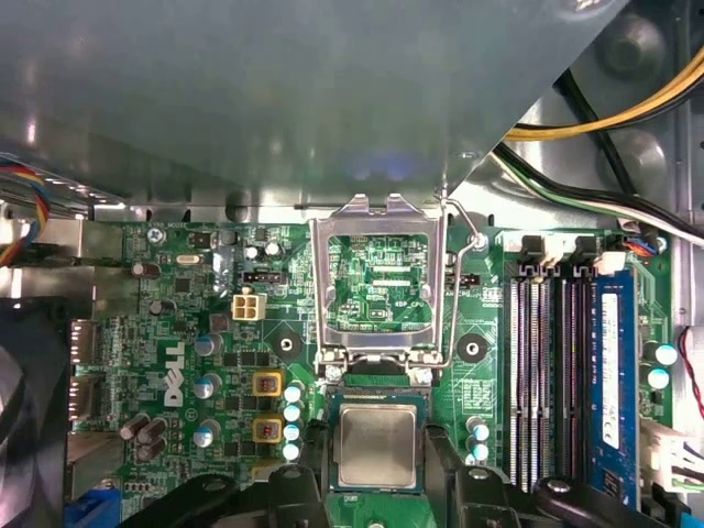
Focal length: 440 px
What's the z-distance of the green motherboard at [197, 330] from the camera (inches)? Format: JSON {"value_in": 7.1}
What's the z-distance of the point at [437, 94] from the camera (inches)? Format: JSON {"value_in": 3.1}
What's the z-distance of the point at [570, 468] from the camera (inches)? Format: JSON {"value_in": 6.6}
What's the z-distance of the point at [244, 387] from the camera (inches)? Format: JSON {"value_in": 7.0}
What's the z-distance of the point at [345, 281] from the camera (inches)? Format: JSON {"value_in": 7.0}
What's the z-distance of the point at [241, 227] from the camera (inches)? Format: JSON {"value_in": 7.1}
